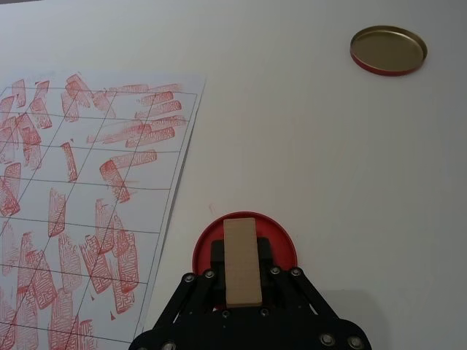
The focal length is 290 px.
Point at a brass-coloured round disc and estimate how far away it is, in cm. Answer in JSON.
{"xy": [384, 50], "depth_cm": 26.2}
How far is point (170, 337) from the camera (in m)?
0.104
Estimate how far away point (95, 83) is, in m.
0.272
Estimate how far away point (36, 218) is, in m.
0.211
